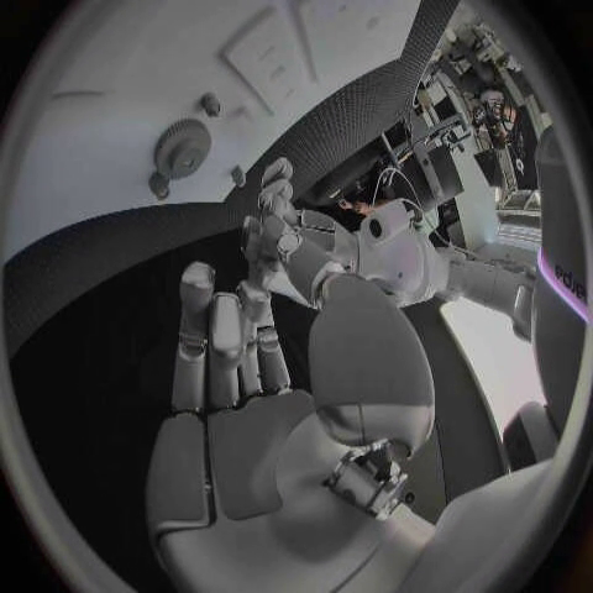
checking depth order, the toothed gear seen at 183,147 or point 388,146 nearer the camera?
The toothed gear seen at 183,147
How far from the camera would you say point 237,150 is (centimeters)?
19.3 centimeters
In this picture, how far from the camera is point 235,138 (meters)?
0.170 meters
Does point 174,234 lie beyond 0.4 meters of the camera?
Nope
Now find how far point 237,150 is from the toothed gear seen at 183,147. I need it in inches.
4.0 inches
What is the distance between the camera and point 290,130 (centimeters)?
22.6 centimeters
